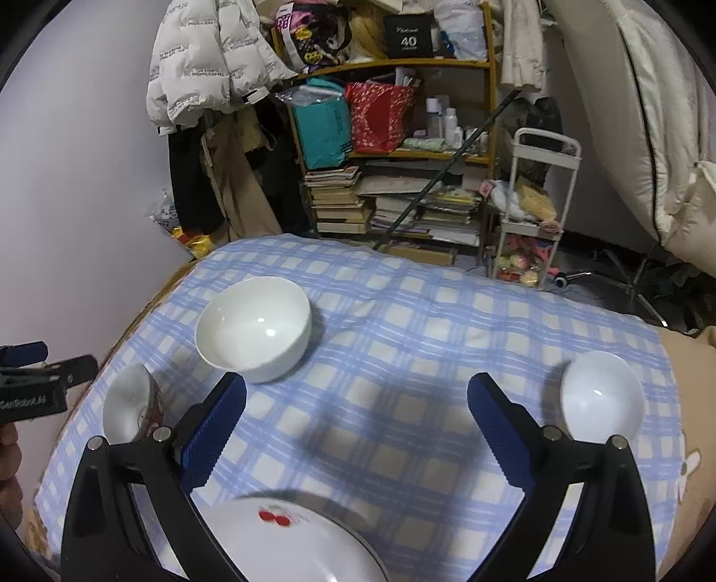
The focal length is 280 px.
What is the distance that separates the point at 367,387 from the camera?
10.75 inches

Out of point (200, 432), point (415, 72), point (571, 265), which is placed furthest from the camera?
point (571, 265)

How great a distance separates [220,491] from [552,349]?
15.85 inches

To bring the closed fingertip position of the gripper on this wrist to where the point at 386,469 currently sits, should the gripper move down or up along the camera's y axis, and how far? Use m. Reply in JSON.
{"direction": "down", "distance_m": 0.118}

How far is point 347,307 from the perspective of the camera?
359mm

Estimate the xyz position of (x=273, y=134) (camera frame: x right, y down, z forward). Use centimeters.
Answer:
(-34.2, -65.9, 94.9)

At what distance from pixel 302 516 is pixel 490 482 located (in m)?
0.167

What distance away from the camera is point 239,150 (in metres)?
0.858

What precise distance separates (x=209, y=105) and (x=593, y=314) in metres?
0.945

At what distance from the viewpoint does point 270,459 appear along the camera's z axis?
8.83 inches

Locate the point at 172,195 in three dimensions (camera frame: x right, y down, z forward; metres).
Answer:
(-0.785, -0.430, 0.925)

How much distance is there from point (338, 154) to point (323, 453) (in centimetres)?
89.1

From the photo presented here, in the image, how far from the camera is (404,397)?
263 mm

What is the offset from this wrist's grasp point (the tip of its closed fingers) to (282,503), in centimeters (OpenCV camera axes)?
(-6.4, 13.7, 4.9)

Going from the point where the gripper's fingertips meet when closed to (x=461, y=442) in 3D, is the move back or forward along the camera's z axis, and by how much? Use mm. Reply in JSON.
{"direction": "forward", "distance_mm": 88}

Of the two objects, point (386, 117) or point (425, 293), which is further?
point (386, 117)

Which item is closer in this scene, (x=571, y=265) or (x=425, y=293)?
(x=425, y=293)

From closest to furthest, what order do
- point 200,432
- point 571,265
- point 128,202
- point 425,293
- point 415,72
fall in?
point 200,432, point 425,293, point 415,72, point 128,202, point 571,265

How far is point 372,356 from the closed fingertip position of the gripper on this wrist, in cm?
17.2

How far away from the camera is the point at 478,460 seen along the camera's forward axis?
202mm

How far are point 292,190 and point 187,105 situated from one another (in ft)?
2.106

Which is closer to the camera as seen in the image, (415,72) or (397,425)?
(397,425)

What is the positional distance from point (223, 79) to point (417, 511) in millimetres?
977

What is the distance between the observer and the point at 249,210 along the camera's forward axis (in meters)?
1.029

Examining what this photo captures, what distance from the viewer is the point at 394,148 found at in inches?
32.48

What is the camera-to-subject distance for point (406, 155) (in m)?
0.817

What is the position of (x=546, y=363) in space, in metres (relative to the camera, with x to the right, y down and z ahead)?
(0.219, 0.077, 0.259)
